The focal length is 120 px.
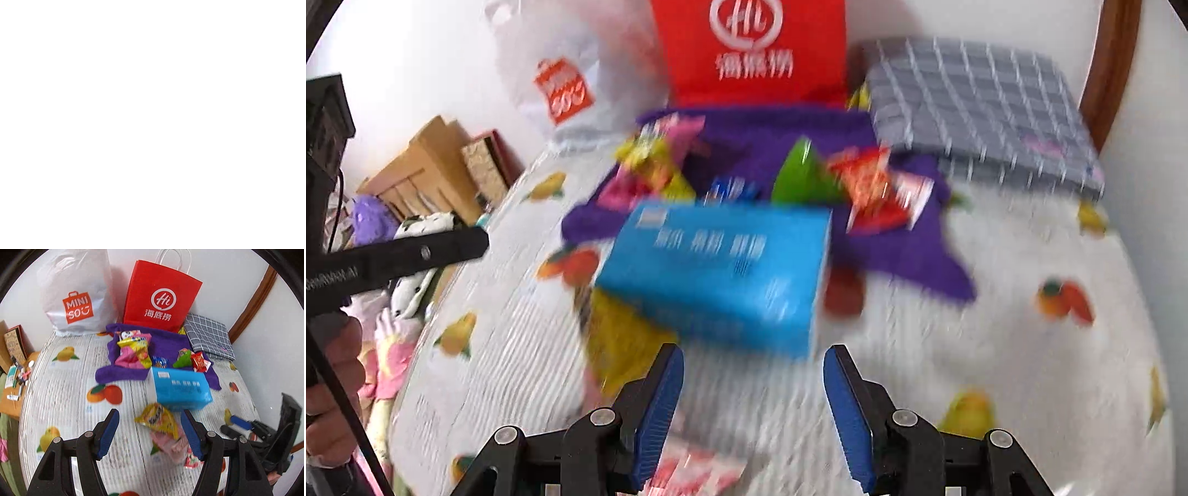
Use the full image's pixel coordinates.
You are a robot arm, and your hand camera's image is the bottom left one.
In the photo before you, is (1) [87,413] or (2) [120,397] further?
(2) [120,397]

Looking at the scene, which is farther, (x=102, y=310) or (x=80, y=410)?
(x=102, y=310)

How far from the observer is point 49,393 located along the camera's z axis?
199 mm

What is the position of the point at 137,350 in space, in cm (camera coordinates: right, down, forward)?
(-2.8, -7.2, 27.1)

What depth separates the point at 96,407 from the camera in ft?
0.738

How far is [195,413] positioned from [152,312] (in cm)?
34.5

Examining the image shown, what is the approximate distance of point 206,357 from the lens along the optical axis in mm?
394

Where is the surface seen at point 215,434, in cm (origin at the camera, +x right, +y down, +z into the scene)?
(4.9, 4.0, 7.1)

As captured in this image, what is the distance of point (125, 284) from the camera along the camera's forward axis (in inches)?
12.67

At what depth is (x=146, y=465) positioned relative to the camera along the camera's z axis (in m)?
0.183

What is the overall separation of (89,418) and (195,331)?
492 millimetres

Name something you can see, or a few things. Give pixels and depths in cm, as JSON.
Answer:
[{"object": "small dark blue packet", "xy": [160, 362], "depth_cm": 33.0}, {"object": "bright blue rectangular soft pack", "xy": [180, 389], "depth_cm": 23.9}, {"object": "red packet", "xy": [199, 363], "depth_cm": 35.3}, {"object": "red paper carrier bag", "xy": [161, 296], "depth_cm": 30.2}, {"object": "grey checked folded cloth", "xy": [209, 334], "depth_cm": 49.0}, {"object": "pale pink packet", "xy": [171, 446], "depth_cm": 19.2}]

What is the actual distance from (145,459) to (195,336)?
0.443 meters

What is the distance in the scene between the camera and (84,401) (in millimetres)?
223

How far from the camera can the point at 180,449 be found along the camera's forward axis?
195mm

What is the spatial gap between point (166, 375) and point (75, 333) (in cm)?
33.0

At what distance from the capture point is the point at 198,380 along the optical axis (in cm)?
27.1

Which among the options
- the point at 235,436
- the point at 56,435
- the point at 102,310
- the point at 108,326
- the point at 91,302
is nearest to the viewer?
the point at 235,436
